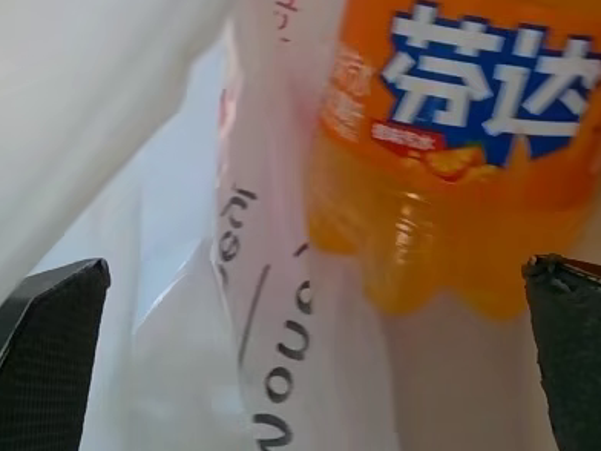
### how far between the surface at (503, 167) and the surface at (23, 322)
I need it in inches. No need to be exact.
4in

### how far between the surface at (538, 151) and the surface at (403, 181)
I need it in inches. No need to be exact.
1in

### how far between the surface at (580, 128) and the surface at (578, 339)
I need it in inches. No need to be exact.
2in

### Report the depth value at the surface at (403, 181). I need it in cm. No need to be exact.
13cm

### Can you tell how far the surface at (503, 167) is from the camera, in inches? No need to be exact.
5in

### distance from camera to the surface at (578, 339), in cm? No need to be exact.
9cm

